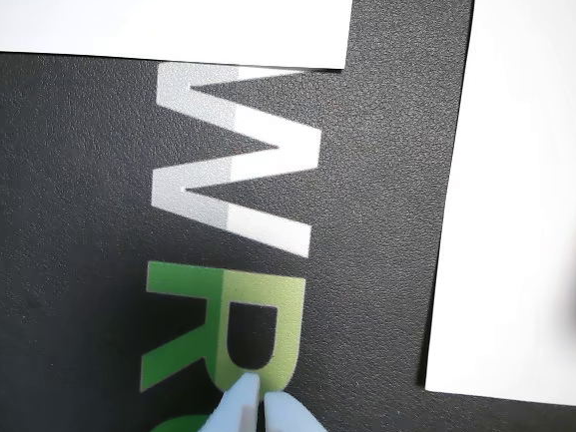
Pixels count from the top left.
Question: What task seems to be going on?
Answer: The gripper may be handling or arranging white sheets, but the exact task isn't clear.

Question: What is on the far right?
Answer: A white sheet, probably paper

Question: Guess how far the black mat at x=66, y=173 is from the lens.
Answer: The depth is 0.099 m.

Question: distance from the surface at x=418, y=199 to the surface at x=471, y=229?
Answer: Around 0.018 m, point to point.

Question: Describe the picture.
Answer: A light blue gripper hovers over a black textured surface printed with a white W and a green R, with white sheets at the upper left and right.

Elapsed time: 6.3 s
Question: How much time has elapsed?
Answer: 6.3 seconds have elapsed.

